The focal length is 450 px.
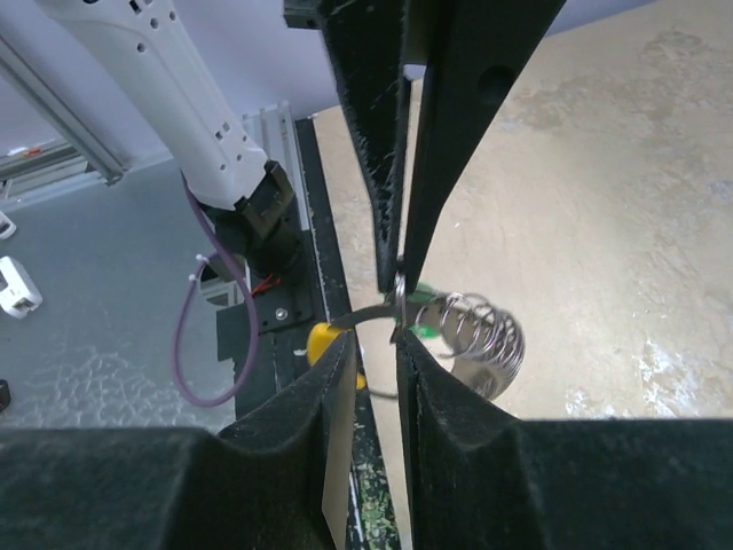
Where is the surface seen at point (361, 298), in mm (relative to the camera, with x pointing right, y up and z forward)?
(-14, -20, 512)

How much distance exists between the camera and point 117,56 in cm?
29.9

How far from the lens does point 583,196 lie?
0.514m

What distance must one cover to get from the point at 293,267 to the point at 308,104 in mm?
323

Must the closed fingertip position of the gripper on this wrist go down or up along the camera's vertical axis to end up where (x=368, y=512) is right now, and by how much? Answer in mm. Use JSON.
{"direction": "down", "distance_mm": 193}

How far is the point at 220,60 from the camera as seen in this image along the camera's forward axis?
635mm

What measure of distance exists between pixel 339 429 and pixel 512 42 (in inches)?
3.65

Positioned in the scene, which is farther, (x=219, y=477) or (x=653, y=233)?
(x=653, y=233)

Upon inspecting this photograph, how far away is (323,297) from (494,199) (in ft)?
0.768

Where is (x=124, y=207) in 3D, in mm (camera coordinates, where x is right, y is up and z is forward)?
(-379, 111, 676)

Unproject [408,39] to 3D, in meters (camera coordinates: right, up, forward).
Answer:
(0.007, 0.052, 0.096)

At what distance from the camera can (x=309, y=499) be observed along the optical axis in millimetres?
67

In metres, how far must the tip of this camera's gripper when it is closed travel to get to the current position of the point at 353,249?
0.405

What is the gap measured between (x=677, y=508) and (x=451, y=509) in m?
0.037

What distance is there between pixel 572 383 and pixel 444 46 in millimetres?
389

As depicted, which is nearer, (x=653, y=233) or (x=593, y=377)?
(x=593, y=377)

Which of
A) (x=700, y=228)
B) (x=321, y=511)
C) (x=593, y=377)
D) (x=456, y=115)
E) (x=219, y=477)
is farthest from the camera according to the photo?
(x=700, y=228)

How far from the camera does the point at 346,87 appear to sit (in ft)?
0.336

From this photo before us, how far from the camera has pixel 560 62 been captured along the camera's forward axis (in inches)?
25.09

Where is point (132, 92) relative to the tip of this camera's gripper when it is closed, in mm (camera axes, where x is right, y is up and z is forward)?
(-175, 153, 173)

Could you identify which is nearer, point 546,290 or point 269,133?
point 546,290

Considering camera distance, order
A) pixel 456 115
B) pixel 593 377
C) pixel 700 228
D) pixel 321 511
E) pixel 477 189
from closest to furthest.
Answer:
1. pixel 321 511
2. pixel 456 115
3. pixel 593 377
4. pixel 700 228
5. pixel 477 189

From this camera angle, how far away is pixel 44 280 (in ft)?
2.074

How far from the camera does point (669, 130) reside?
1.755ft

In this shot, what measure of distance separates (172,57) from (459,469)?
1.164 ft

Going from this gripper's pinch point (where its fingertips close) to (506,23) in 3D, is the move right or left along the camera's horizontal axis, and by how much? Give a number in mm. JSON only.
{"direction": "right", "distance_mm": 27}

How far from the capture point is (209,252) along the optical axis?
0.590 m
